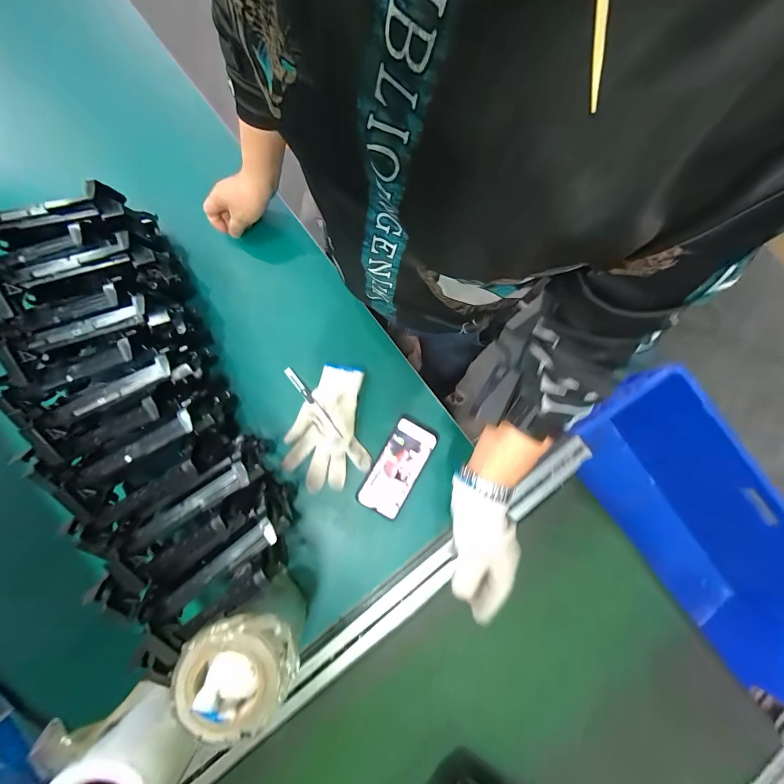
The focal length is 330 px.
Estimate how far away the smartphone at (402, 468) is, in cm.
55.8
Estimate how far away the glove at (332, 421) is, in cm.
55.3
